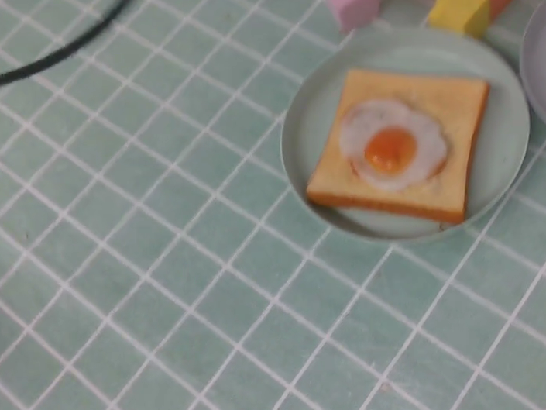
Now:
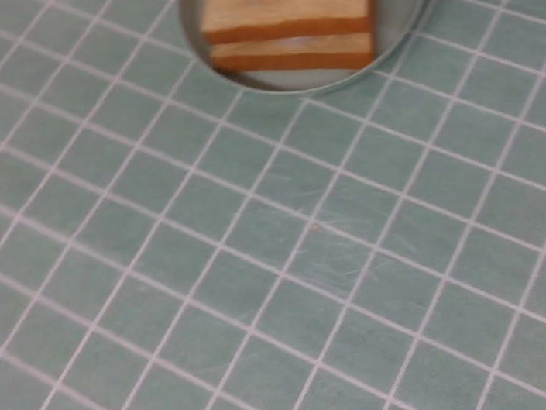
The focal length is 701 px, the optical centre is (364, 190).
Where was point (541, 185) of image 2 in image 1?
out of view
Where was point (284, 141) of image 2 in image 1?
[366, 286]
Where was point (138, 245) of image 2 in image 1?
[213, 371]
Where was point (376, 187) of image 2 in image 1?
[451, 354]
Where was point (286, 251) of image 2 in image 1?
[354, 408]
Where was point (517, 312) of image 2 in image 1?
out of view
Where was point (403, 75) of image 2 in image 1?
[492, 236]
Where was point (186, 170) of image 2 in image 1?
[268, 300]
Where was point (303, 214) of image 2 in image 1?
[375, 370]
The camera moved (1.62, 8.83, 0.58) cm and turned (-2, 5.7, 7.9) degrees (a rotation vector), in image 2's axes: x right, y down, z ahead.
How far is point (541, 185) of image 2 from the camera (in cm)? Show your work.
Same point in image 1: out of view, so can't triangulate
Depth ≈ 45.0 cm
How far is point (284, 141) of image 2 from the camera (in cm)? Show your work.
Same point in image 1: (366, 286)
Lens distortion: small
Without the rotation = (366, 286) rotated by (2, -5.7, -7.9) degrees = (308, 265)
Parallax in y = 265 − 141 = 124 px
Pixels from centre = 265 − 190 = 75 px
Depth = (focal length × move down − pixels from centre × move ahead) ÷ parallax = (701 × 8.83 − 75 × 0.58) ÷ 124 = (6189.83 − 43.5) ÷ 124 = 6146.33 ÷ 124 = 49.6 cm
